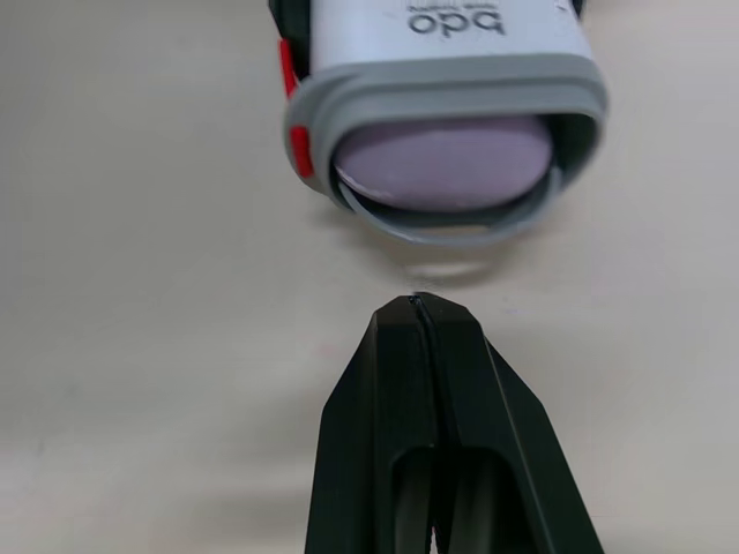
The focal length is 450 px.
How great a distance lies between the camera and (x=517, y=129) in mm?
98

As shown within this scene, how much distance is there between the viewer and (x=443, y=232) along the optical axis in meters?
0.113

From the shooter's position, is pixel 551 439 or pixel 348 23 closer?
pixel 551 439

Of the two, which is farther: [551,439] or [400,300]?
[400,300]

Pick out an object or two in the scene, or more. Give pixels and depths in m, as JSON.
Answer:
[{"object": "lilac soap bar", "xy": [443, 162], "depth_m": 0.098}, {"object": "case", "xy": [443, 47], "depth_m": 0.094}]

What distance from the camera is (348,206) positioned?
0.111 metres

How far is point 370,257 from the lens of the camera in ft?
0.426

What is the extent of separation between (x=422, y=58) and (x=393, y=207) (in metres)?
0.033

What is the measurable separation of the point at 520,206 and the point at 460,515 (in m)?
0.073

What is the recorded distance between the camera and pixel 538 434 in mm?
62

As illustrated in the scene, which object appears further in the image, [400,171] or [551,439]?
[400,171]

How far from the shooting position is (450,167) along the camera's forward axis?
9.8 centimetres

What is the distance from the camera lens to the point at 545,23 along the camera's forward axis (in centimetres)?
9.8

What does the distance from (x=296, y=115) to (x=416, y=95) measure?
1.04 inches

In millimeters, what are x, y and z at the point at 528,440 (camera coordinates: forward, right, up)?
(60, 21, -22)

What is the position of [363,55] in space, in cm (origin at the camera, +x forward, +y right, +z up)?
(9.3, -0.2, 4.6)

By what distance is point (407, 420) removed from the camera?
60 mm
